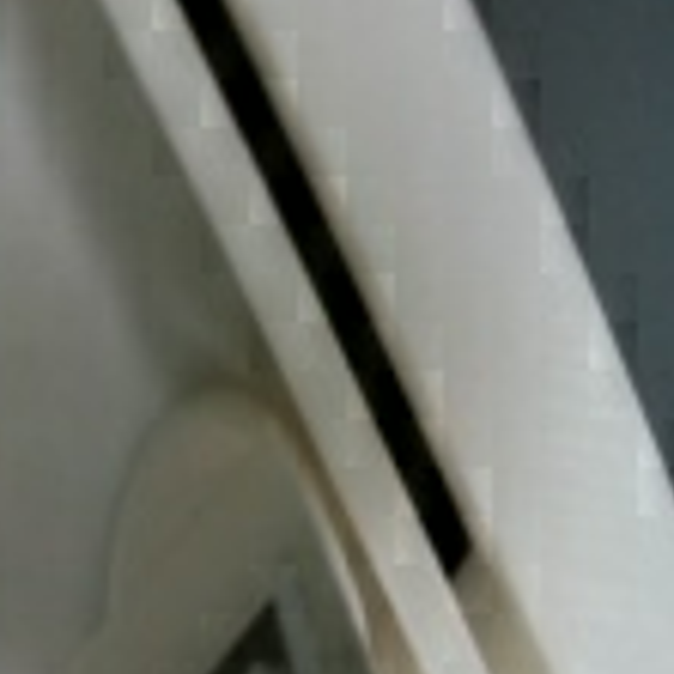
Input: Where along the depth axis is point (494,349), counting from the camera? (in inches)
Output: ~4.9 inches
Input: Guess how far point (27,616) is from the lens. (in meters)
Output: ~0.135 meters
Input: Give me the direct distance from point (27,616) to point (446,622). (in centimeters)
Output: ~5.9 centimeters
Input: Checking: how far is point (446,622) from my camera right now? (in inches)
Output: ~4.9 inches
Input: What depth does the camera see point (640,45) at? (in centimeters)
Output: ~15.1 centimeters
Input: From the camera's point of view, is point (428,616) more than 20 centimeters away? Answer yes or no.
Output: no
